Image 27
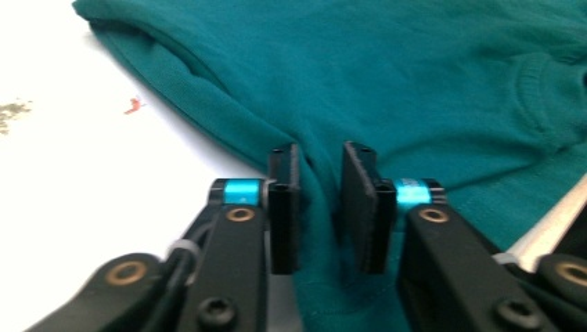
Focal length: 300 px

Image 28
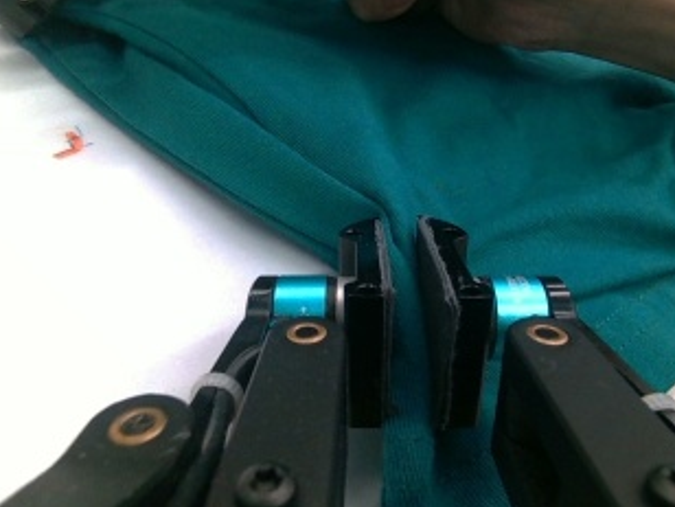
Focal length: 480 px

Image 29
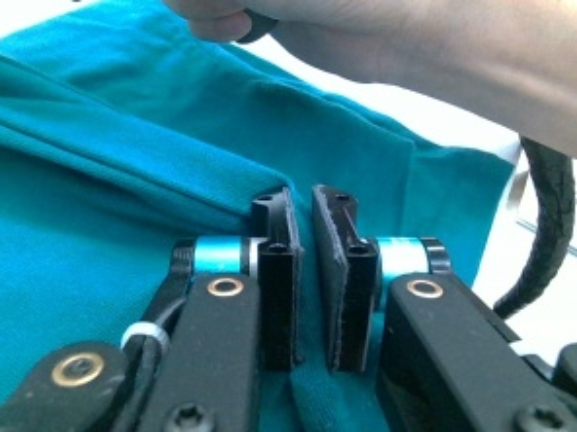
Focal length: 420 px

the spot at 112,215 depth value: 13.3 cm
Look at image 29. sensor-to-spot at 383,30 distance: 13.7 cm
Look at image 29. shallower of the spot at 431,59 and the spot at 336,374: The spot at 336,374
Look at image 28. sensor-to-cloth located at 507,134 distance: 15.4 cm
